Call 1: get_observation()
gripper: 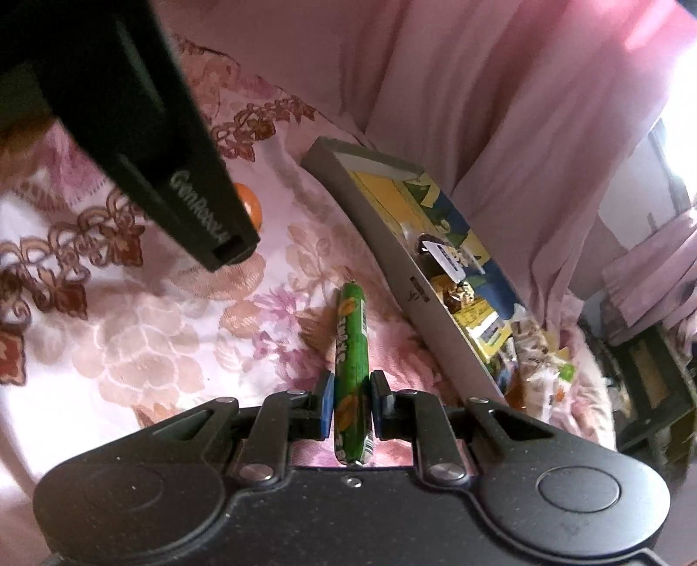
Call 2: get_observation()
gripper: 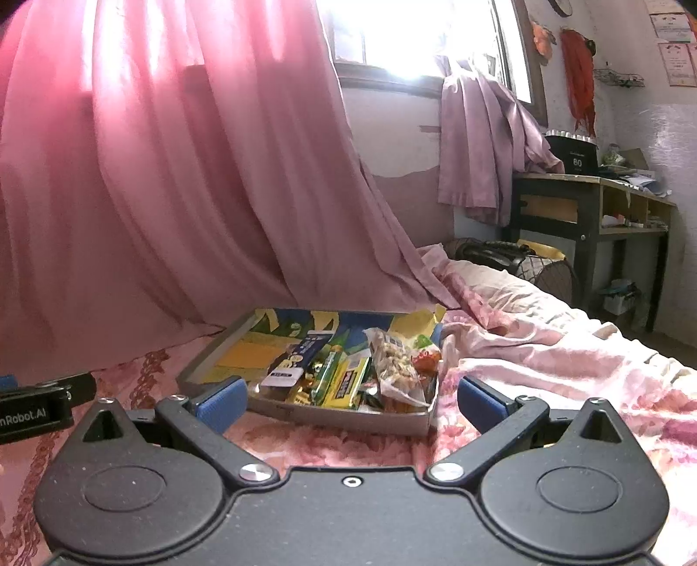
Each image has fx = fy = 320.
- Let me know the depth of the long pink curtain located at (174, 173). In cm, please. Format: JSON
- {"value_cm": 55.3}
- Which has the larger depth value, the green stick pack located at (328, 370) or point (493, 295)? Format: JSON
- {"value": "point (493, 295)"}
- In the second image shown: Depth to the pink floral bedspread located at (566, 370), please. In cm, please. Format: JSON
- {"value_cm": 38.7}
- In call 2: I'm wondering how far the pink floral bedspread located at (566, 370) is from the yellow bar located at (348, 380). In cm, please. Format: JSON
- {"value_cm": 31.3}
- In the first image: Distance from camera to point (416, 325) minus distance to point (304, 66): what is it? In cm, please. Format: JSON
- {"value_cm": -15.8}
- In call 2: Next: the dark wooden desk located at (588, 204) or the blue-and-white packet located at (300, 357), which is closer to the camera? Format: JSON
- {"value": "blue-and-white packet"}
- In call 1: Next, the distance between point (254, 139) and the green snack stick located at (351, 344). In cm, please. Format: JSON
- {"value_cm": 22.9}
